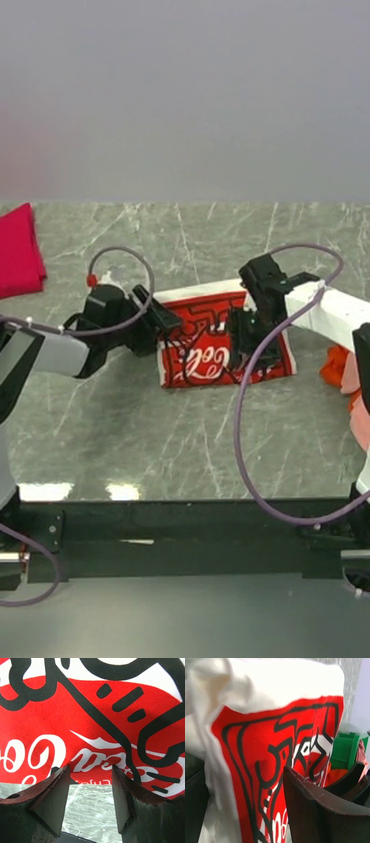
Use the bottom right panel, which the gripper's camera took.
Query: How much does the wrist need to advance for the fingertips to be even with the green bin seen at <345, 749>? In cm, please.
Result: 19.0 centimetres
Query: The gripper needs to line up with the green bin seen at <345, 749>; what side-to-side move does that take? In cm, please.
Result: Right 21.8 centimetres
